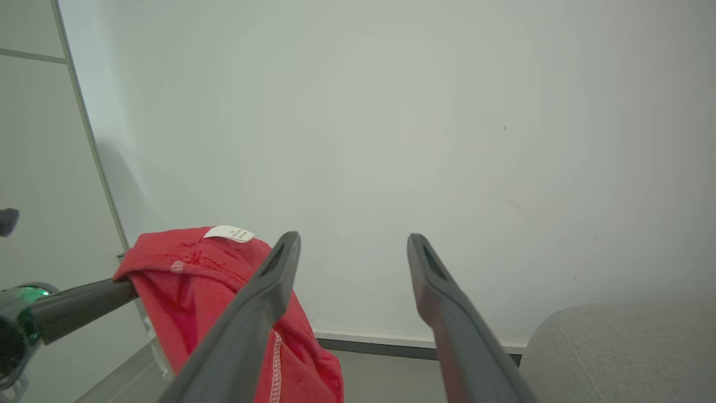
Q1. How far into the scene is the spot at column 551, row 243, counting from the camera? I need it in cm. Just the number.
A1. 58.6

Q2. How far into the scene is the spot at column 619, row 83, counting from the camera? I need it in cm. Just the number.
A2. 46.7

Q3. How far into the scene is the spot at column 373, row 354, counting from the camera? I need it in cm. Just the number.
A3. 80.4

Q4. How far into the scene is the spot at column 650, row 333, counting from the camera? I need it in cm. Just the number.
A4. 30.6

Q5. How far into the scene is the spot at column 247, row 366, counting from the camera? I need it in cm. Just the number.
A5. 6.7

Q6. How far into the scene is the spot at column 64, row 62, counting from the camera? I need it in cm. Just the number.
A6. 59.5

